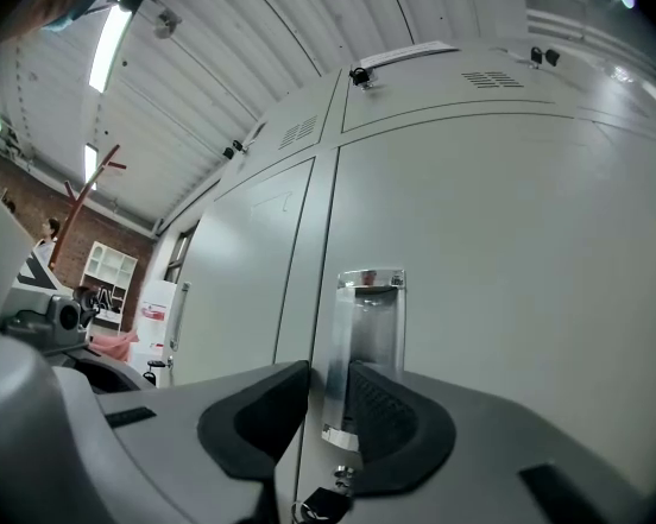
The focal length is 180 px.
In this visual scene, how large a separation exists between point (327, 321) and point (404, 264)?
58 millimetres

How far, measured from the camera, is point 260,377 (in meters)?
0.072

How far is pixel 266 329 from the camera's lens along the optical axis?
0.423 feet

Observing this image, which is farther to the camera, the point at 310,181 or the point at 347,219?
the point at 310,181

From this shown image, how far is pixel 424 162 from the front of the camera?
0.390 ft

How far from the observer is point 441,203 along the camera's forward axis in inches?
3.97

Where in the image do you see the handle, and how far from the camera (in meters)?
(370, 328), 0.104 meters

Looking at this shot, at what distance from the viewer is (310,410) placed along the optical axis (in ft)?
0.304

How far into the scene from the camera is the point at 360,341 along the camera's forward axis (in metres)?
0.103

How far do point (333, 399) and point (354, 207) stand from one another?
0.441 ft

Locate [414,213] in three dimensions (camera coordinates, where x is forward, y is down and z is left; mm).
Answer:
(108, -32, -55)

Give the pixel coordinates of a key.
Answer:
(309,513)

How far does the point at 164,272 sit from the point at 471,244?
4155mm

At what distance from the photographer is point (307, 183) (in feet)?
0.584

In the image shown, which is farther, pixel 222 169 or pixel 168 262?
pixel 168 262

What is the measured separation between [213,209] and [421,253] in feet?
1.179

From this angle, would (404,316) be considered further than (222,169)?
No

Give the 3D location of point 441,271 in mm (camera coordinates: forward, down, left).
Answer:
(87, 4, -61)

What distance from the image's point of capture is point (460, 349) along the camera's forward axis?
6.8 centimetres
